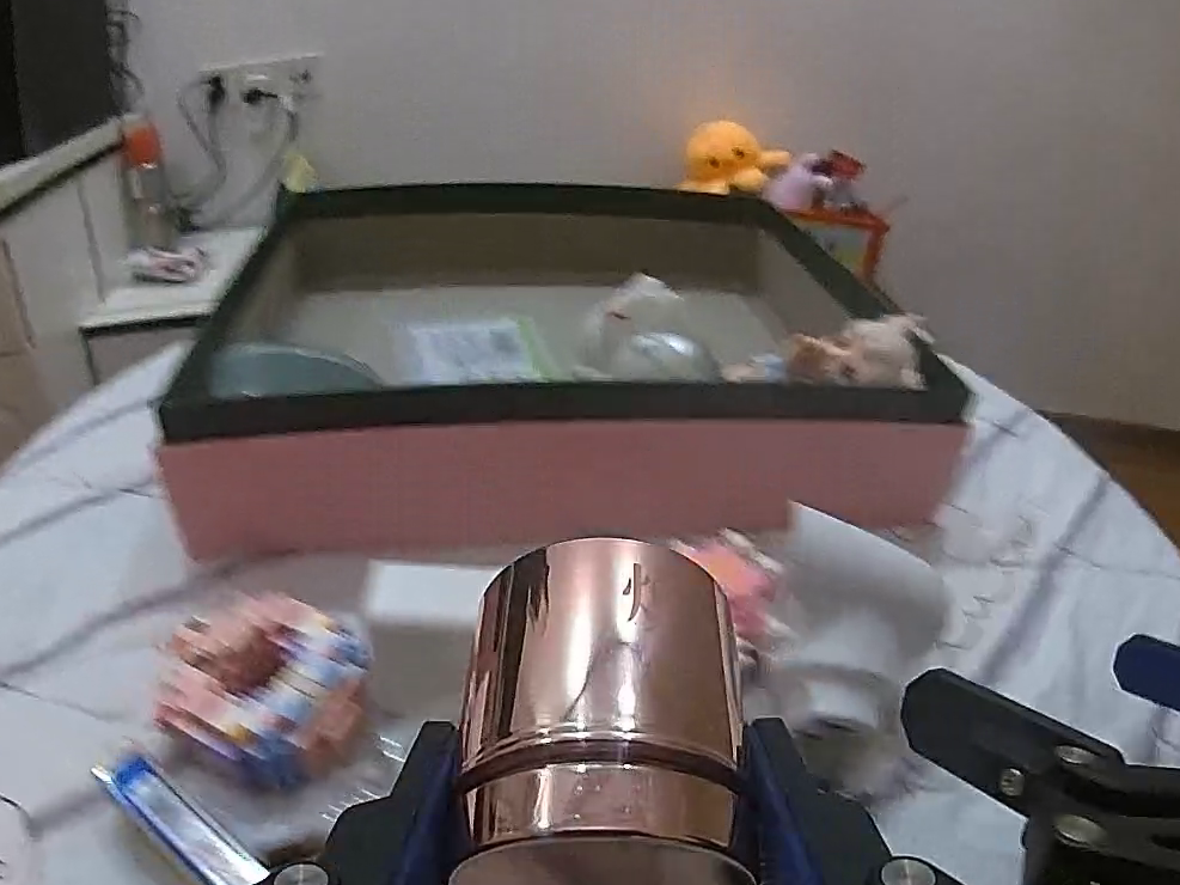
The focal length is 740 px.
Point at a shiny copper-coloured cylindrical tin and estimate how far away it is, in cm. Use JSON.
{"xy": [607, 720], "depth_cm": 9.2}
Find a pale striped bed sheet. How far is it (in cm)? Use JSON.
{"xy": [16, 598], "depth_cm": 19.3}
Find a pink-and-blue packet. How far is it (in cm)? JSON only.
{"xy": [267, 690], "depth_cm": 16.4}
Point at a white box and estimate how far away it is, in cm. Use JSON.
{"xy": [422, 622], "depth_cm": 16.7}
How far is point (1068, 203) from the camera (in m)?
1.342
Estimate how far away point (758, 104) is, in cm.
119.5
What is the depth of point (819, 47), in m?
1.118
